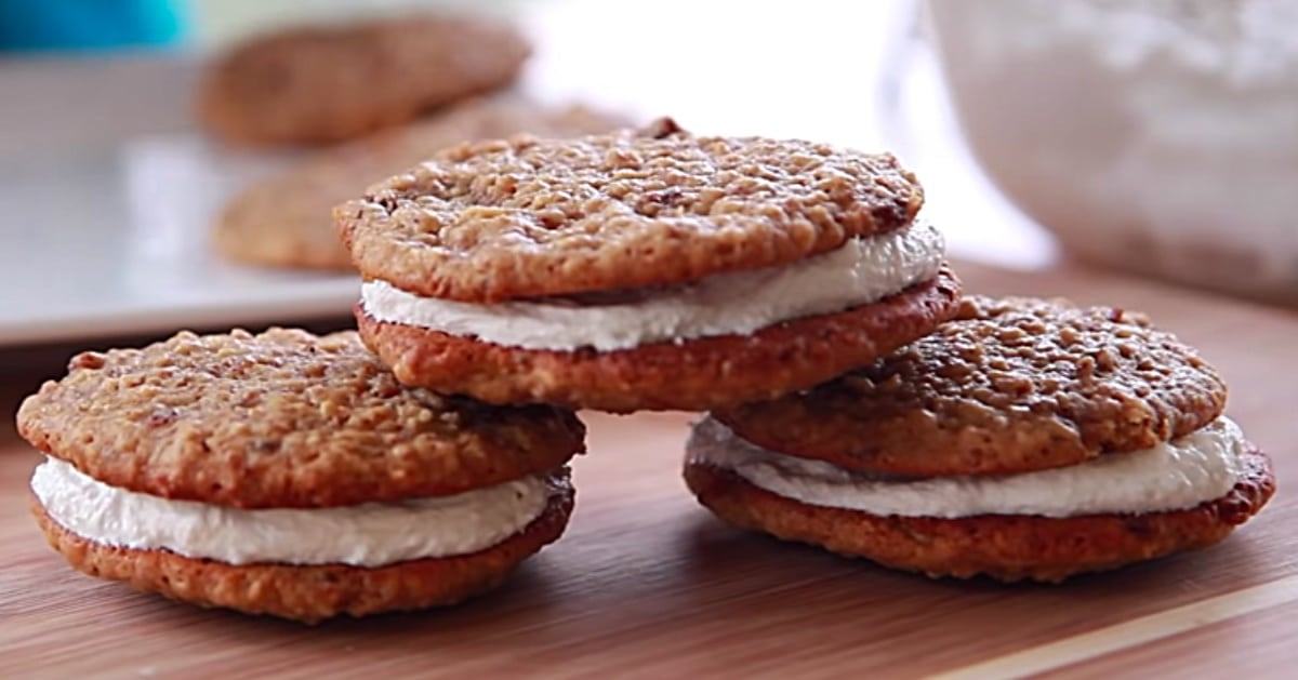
[request] What's the depth to the top cookie at x=614, y=213?
[reply] Roughly 31.9 cm.
[request] Give the 3D distance separating the spot at x=2, y=371 and the top cookie at x=614, y=213.
[reply] Around 16.7 cm, point to point.
[request] Tell me if the white cream filling at x=683, y=305 is farther away than the spot at x=2, y=371.
[reply] No
[request] How much distance separates the camera from the golden brown cookie crust at x=667, y=360?
[reply] Around 30.9 cm.
